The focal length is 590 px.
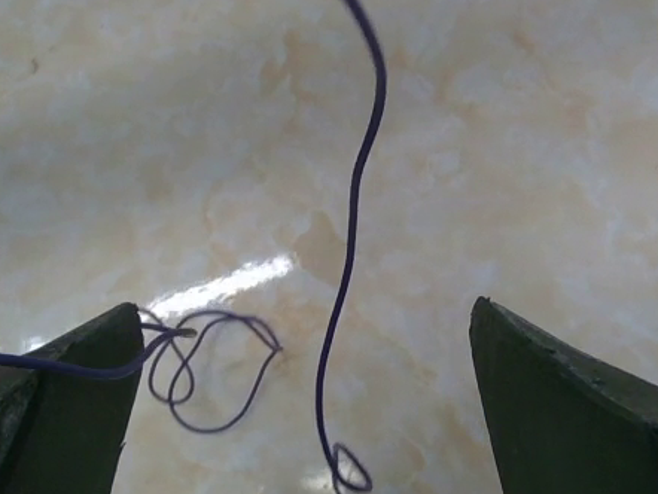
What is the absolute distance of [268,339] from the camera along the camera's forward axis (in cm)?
27.7

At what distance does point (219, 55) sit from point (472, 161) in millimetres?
162

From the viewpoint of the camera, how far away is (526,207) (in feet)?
0.962

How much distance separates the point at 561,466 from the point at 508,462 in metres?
0.027

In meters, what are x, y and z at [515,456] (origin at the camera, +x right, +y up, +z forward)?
(0.038, -0.042, 0.119)

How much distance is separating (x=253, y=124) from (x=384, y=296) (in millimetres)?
123

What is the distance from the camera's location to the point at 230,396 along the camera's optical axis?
0.268 m

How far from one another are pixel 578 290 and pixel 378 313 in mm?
94

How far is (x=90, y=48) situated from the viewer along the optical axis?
1.168 feet

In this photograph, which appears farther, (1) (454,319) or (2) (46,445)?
(1) (454,319)

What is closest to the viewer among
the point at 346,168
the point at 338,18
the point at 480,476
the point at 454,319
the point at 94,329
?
the point at 94,329

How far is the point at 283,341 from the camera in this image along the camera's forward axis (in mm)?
276

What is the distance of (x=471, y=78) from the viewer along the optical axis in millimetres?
326

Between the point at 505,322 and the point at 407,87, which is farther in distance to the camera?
the point at 407,87

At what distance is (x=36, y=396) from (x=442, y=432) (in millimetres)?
199

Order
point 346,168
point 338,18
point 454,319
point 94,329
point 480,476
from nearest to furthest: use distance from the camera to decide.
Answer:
1. point 94,329
2. point 480,476
3. point 454,319
4. point 346,168
5. point 338,18

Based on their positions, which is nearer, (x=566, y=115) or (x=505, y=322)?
(x=505, y=322)

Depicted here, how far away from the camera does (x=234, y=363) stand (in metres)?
0.274

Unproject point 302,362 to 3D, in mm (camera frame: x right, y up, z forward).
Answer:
(-12, -53, 272)

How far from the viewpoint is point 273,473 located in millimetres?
254

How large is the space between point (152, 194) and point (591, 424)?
0.268 m

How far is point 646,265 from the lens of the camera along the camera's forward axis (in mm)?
277

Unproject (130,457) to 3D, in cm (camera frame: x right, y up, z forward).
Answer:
(-8.9, -9.4, 26.0)
